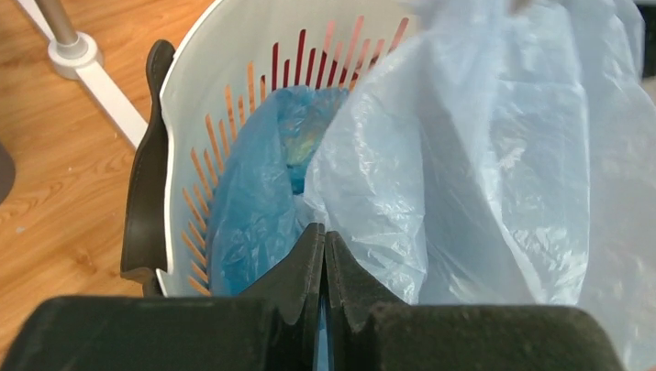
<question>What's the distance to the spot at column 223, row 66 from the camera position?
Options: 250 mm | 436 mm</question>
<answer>250 mm</answer>
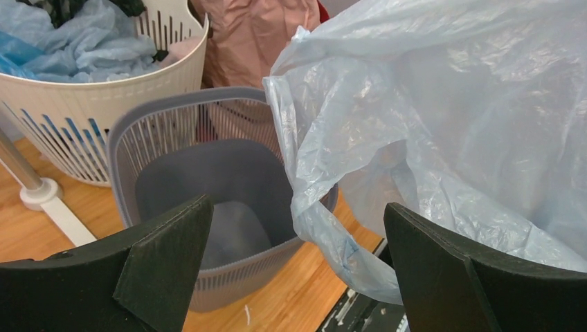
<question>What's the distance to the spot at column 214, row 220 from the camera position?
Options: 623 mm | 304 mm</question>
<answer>623 mm</answer>
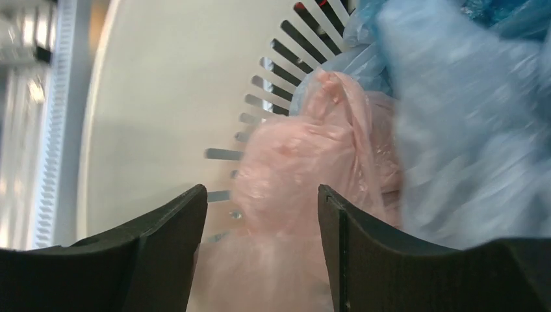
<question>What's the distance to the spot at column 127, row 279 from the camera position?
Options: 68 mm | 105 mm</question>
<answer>68 mm</answer>
